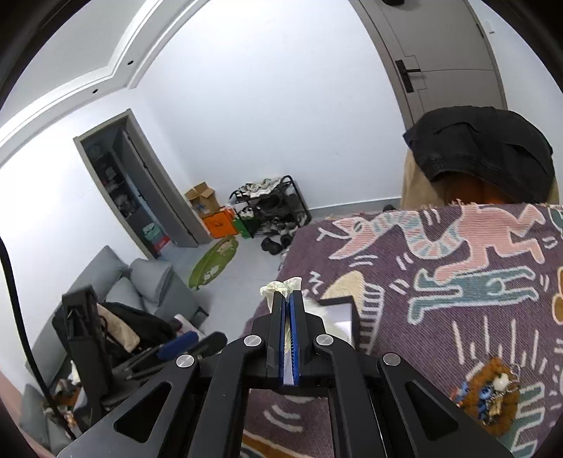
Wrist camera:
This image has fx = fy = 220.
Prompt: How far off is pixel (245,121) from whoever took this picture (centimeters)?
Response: 162.4 centimeters

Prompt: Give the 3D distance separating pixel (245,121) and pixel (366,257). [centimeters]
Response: 171.4 centimeters

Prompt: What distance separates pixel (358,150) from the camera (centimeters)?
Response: 145.3 centimeters

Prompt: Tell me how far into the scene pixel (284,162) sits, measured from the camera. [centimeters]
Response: 177.5 centimeters

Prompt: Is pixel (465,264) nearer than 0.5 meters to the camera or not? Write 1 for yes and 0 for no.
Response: 1

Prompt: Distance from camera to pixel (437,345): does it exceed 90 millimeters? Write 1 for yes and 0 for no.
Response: 1

